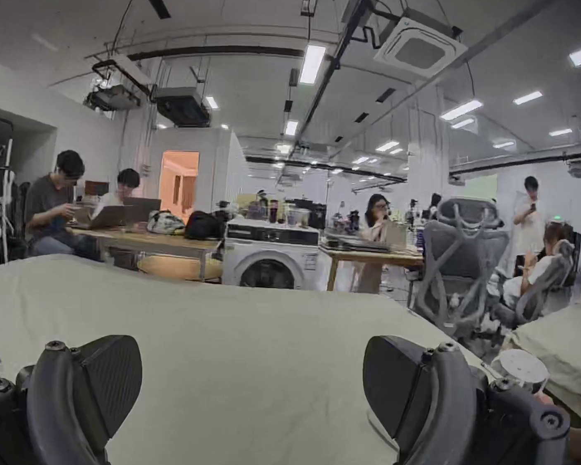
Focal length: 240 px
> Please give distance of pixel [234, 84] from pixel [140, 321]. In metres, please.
8.052 metres
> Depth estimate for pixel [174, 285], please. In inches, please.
38.8 inches, roughly.
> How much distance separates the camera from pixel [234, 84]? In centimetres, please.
Roughly 662.9 centimetres.
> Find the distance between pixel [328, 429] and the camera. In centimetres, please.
It's about 34.1 centimetres away.
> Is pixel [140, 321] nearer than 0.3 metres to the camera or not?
Nope.
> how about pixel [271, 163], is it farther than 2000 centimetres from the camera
Nope.
